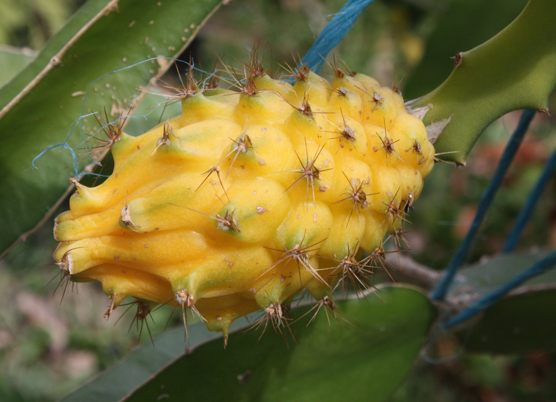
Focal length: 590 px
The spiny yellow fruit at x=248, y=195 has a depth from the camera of 15 cm.
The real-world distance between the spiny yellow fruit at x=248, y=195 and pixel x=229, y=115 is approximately 3 cm.
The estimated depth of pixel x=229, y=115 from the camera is 17 cm.
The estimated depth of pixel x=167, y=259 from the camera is 15 cm.
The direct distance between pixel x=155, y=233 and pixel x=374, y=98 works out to 7 cm.
